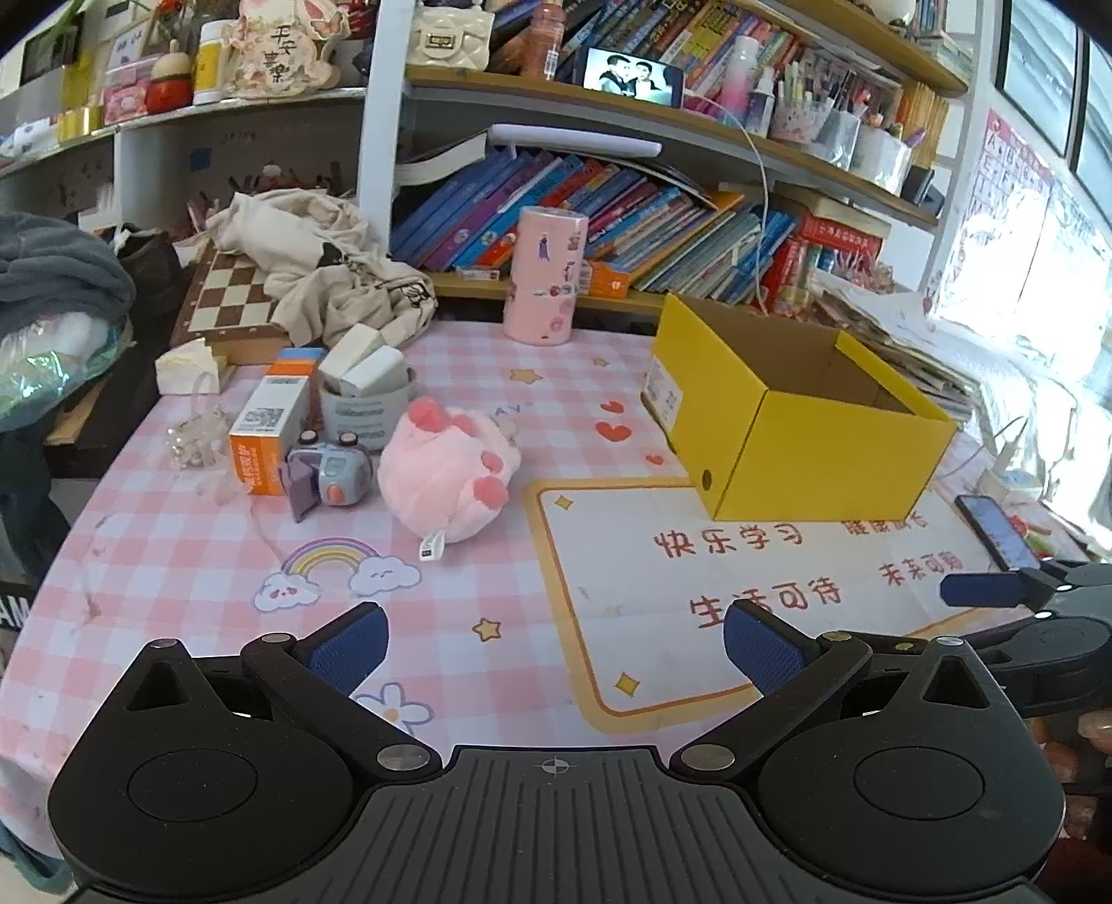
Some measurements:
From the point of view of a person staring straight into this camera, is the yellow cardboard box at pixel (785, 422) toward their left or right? left
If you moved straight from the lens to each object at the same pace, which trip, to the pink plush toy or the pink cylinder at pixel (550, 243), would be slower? the pink cylinder
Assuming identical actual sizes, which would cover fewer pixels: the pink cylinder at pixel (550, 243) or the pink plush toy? the pink cylinder
